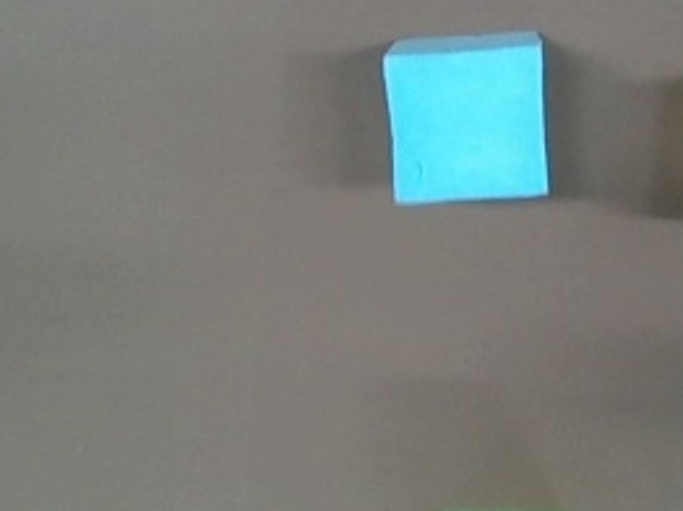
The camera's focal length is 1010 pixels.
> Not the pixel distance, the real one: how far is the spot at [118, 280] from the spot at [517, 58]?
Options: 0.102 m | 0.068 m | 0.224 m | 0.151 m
0.224 m
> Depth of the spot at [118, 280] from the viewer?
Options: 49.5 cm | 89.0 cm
49.5 cm
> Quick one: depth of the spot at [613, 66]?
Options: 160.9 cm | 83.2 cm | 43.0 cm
43.0 cm
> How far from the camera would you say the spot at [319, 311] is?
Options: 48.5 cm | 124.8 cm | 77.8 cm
48.5 cm
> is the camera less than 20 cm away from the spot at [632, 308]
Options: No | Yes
No
